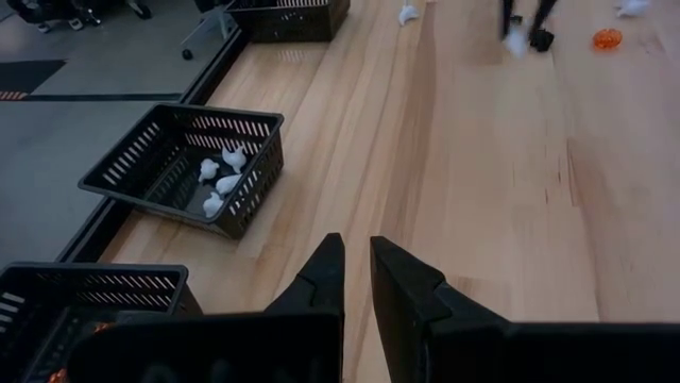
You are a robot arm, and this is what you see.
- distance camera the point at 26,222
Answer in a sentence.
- The point at 26,222 sits about 1643 mm away.
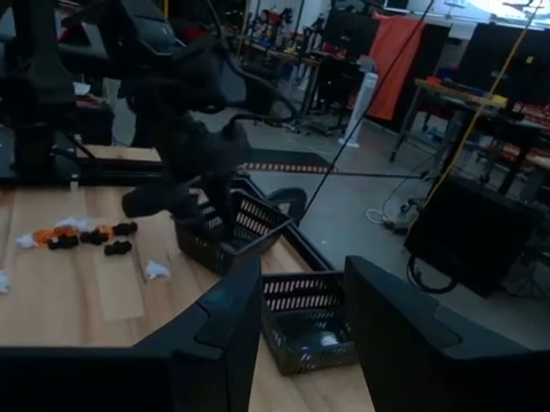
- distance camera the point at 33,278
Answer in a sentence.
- The point at 33,278 sits about 400 mm away.
